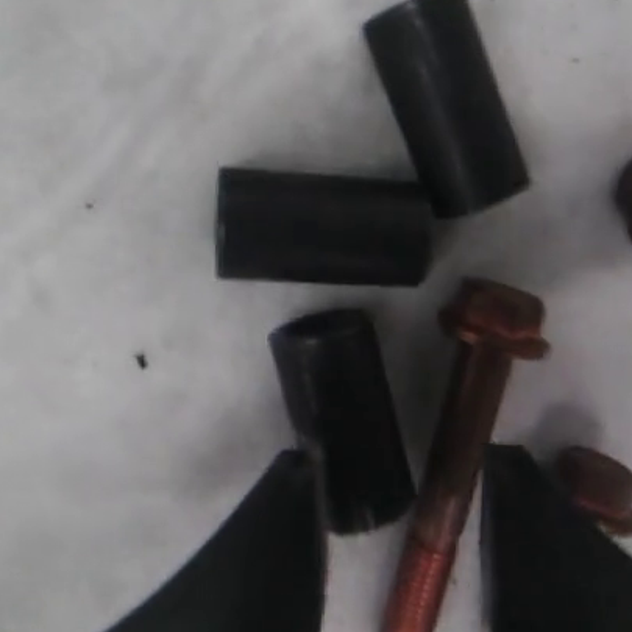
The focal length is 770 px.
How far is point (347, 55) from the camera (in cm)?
13.1
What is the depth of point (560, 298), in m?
0.149
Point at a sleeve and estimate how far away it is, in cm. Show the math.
Pixel: (342, 423)
Edges: (316, 312), (371, 530)
Apparent size = sqrt((371 - 316)^2 + (530 - 312)^2) = 225 px
Actual size: about 3.8 cm
Depth = focal length * actual size / apparent size = 770 * 3.8 / 225 = 13.0 cm
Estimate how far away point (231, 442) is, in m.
0.134
